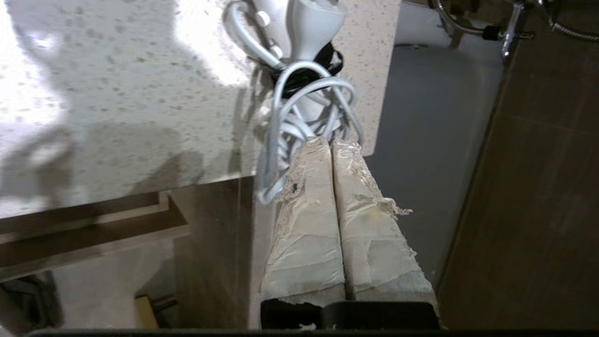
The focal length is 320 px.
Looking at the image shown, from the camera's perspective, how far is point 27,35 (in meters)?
0.13

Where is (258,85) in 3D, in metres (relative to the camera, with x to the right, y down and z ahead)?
(-0.026, -0.052, 0.199)

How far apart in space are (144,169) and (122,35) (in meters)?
0.07

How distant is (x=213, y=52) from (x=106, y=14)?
5.2 centimetres

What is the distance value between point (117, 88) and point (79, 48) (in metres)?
0.02

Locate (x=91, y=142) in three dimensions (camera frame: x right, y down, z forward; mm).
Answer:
(-103, -13, 156)

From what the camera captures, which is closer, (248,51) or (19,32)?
(19,32)

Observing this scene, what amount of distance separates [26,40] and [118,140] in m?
0.05

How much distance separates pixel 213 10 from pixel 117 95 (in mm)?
66

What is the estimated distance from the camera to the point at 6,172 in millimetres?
140

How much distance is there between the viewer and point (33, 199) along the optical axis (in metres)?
0.15

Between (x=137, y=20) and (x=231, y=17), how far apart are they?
0.153 feet

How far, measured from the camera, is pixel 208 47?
173mm

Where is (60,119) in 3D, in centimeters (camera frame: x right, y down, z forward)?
(-11.0, -2.3, 14.5)

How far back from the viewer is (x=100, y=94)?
15.1cm

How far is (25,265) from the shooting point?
52.8 cm

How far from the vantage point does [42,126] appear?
142mm

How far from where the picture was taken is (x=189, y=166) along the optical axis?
19.0cm

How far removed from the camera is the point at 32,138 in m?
0.14

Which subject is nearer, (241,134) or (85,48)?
(85,48)
